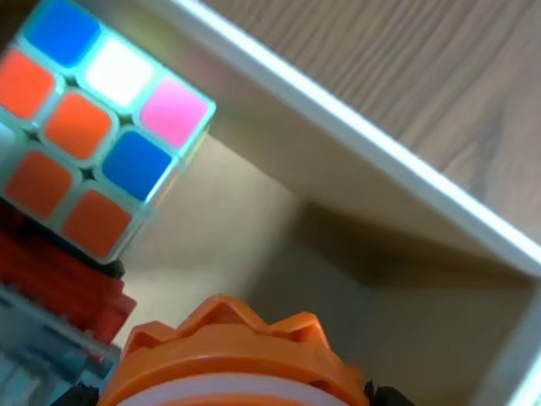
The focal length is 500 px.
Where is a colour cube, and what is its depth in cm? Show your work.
Location: (79, 126)
Opposite edges: (22, 211), (135, 47)
Size in pixels = √((135 − 22)² + (211 − 47)²) = 199 px
True size ≈ 5.4 cm
Depth = focal length × true size / size in pixels = 500 × 5.4 / 199 = 13.6 cm
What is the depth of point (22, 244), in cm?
13.4
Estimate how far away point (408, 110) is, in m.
0.205
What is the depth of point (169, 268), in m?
0.195
